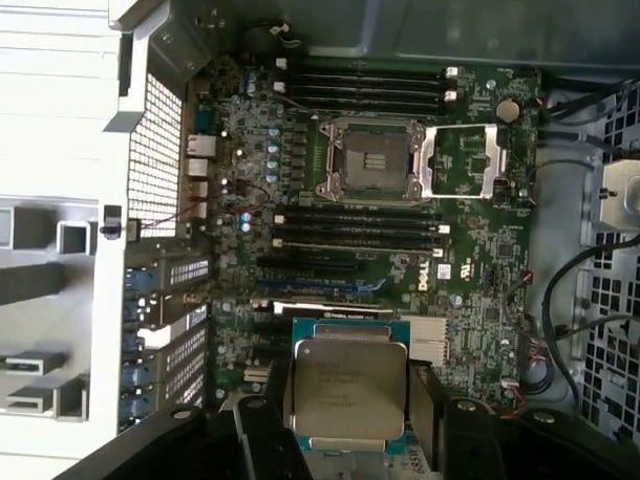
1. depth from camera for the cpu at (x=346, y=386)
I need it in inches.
6.2 inches
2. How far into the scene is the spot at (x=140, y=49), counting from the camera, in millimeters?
243 millimeters
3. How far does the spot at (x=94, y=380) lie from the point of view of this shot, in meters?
0.231 meters
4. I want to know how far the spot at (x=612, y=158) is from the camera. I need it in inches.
14.2 inches
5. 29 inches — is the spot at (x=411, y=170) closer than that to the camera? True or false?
true
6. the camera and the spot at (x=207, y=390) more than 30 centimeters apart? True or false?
true
